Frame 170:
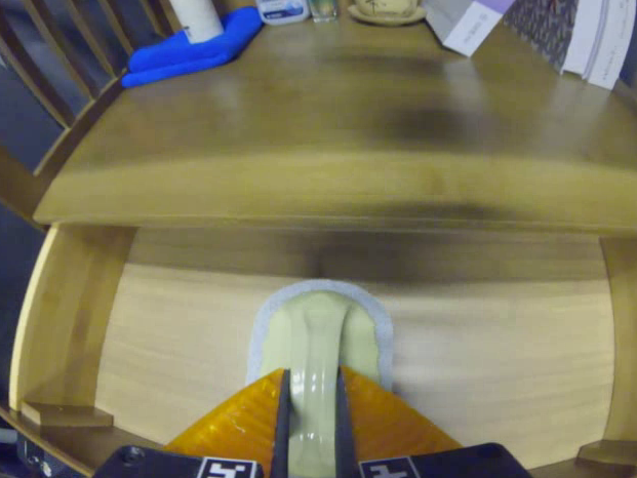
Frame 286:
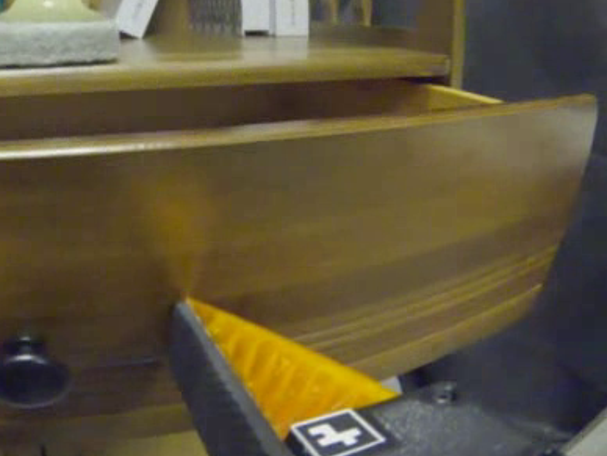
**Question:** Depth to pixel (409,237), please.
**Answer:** around 8.1 inches

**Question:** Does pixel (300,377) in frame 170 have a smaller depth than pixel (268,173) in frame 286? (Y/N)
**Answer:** Y

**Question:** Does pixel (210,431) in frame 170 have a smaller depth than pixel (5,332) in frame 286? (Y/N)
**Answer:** Y

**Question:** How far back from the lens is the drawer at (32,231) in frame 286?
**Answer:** around 4.9 inches

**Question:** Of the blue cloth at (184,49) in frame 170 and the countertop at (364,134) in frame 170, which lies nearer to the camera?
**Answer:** the countertop

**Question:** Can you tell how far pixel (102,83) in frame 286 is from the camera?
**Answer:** around 8.2 inches

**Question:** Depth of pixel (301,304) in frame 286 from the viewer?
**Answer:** around 7.6 inches

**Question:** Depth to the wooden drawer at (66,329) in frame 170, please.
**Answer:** around 8.3 inches

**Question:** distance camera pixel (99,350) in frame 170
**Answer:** around 9.7 inches

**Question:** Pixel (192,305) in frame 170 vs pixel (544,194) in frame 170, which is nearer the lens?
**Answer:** pixel (544,194) in frame 170

